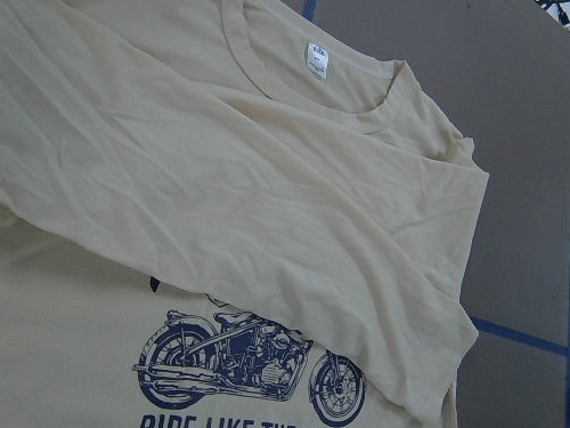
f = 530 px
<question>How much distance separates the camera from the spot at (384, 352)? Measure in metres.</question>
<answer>0.409 m</answer>
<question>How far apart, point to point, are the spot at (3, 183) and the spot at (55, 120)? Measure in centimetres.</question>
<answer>4.8 cm</answer>
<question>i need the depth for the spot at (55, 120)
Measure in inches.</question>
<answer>12.0 in</answer>
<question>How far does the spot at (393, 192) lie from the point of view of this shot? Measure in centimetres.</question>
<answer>44.1 cm</answer>
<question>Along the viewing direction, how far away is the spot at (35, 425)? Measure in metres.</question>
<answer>0.275 m</answer>
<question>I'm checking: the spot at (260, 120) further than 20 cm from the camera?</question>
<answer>Yes</answer>
